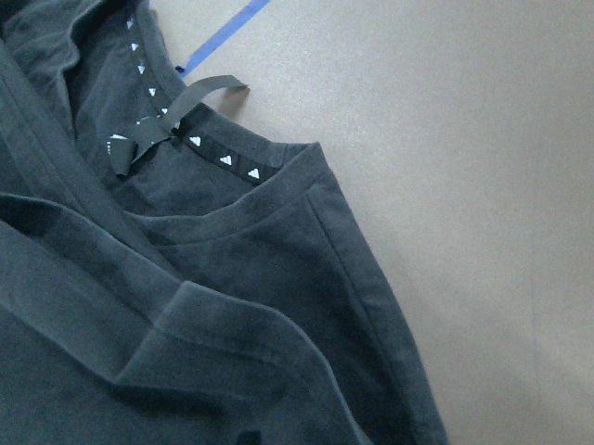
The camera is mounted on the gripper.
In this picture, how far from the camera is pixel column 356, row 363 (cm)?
Around 17.5 cm.
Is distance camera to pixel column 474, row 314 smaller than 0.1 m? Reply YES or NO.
NO
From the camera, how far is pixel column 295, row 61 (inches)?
Roughly 9.4 in from the viewpoint.
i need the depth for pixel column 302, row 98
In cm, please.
22.9 cm or so.
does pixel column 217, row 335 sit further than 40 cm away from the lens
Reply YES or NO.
NO
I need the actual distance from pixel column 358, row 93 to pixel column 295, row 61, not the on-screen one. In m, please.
Close to 0.043 m.
